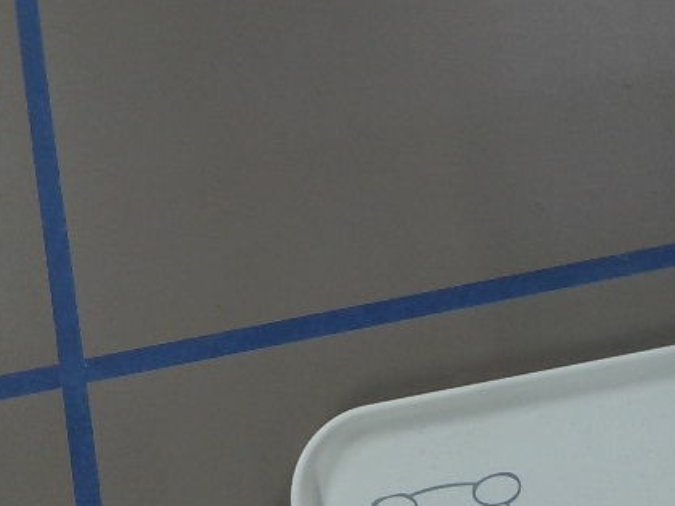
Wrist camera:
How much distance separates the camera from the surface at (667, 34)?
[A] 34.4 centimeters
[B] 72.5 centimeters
[A]
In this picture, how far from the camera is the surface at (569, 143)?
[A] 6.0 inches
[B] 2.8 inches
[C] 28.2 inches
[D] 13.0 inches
[D]
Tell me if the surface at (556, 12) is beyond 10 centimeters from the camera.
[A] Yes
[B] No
[A]
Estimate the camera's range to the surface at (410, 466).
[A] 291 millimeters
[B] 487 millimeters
[A]
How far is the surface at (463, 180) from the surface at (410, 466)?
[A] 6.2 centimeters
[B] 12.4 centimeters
[B]
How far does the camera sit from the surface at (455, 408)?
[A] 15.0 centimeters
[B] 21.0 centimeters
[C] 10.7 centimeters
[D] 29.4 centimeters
[D]
